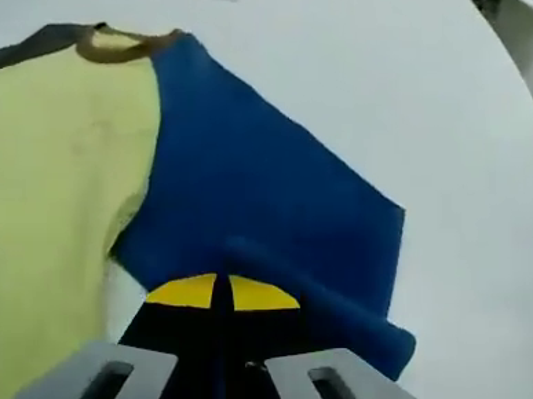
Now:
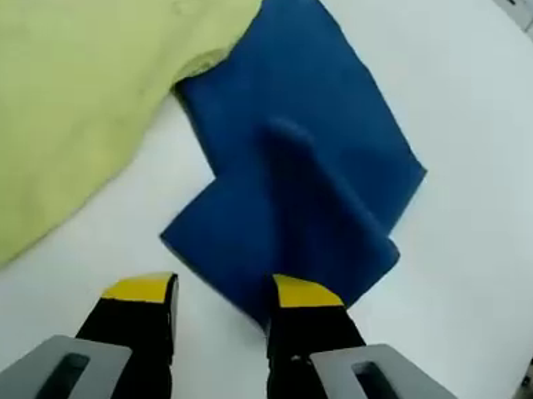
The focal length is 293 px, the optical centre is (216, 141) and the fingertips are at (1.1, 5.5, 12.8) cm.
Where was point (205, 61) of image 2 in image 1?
[129, 210]
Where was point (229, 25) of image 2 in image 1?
[137, 150]
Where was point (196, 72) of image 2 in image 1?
[124, 225]
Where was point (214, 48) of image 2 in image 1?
[132, 192]
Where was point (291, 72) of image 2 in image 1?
[224, 173]
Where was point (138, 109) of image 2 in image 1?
[84, 302]
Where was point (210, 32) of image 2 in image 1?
[121, 167]
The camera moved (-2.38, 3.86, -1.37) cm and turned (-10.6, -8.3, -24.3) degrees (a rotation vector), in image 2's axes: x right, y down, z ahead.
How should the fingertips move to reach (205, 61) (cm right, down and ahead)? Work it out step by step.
In image 1: (129, 210)
Lens distortion: small
Without the rotation = (129, 210) rotated by (10.6, 8.3, 24.3) degrees = (165, 124)
Shift in y = 124 - 61 = 63 px
Pixels from centre = 124 - 141 = -17 px
Depth = (focal length * move down - pixels from centre * move ahead) / shift = (293 * 3.86 - (-17) * (-1.37)) / 63 = (1130.98 - 23.29) / 63 = 1107.69 / 63 = 17.6 cm
Right of the camera ≈ -0.6 cm
Down from the camera ≈ -5.0 cm
From the fingertips = (right, down, depth) - fingertips = (-0.6, -5.0, 17.6) - (1.1, 5.5, 12.8) = (-1.7, -10.5, 4.8) cm
Between the fingers? no
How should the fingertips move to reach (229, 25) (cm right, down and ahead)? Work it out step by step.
In image 1: (137, 150)
Lens distortion: too large to triangulate
Depth by eye ≈ 19.2 cm
Right of the camera ≈ 0.9 cm
Down from the camera ≈ -8.1 cm
From the fingertips = (right, down, depth) - fingertips = (0.9, -8.1, 19.2) - (1.1, 5.5, 12.8) = (-0.2, -13.6, 6.4) cm
Between the fingers? no
